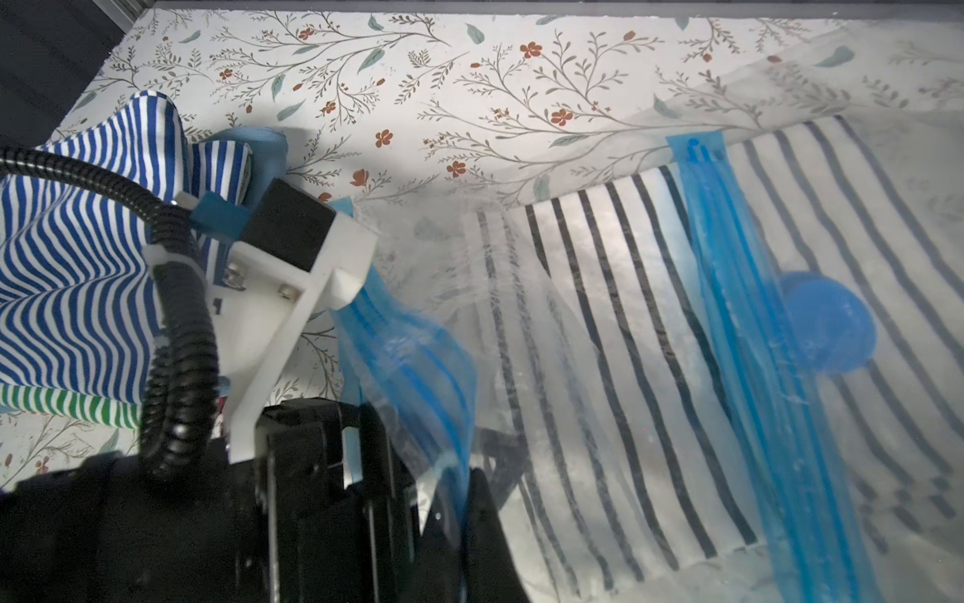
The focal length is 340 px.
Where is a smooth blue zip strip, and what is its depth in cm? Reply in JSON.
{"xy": [818, 556], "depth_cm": 13.7}
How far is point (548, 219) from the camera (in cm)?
24.1
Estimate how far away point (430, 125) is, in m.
0.292
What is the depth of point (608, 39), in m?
0.297
